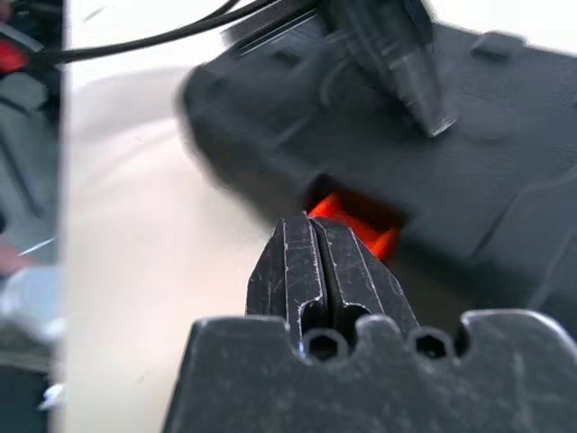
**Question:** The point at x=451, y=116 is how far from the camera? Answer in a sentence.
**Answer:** Measured from the camera, the point at x=451, y=116 is 5.2in away.

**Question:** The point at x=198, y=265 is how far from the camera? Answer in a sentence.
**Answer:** Measured from the camera, the point at x=198, y=265 is 7.4in away.

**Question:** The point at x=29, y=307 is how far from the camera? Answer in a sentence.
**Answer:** Measured from the camera, the point at x=29, y=307 is 13.2in away.

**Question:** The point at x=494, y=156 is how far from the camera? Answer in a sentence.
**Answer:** Measured from the camera, the point at x=494, y=156 is 4.7in away.

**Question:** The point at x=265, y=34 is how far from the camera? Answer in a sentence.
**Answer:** Measured from the camera, the point at x=265, y=34 is 6.5in away.

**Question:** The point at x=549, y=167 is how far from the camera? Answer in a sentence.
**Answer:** Measured from the camera, the point at x=549, y=167 is 4.5in away.

